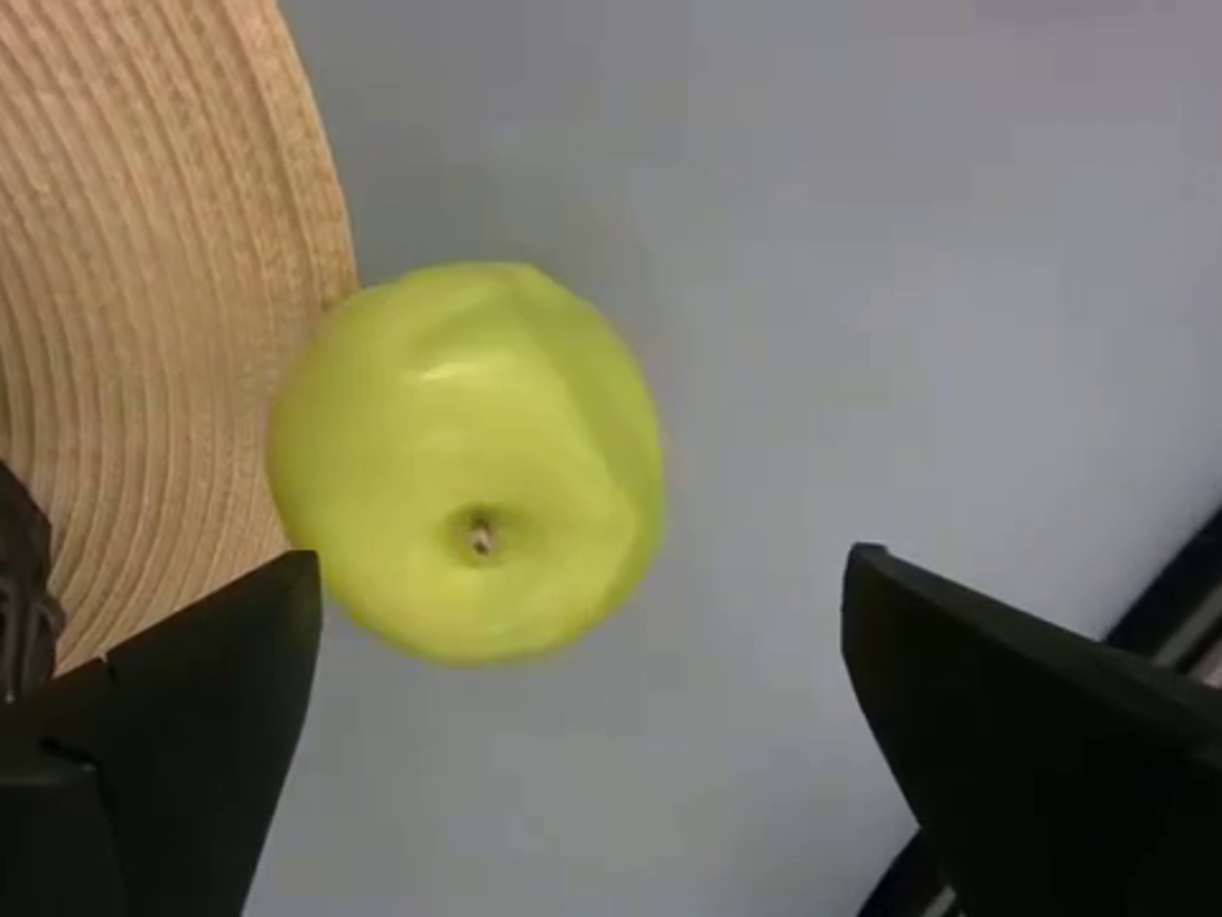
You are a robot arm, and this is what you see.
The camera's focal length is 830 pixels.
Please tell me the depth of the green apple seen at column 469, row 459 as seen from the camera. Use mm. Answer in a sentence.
The estimated depth of the green apple seen at column 469, row 459 from the camera is 134 millimetres.
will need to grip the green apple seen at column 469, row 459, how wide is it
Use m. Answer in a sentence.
The estimated width of the green apple seen at column 469, row 459 is 0.069 metres.
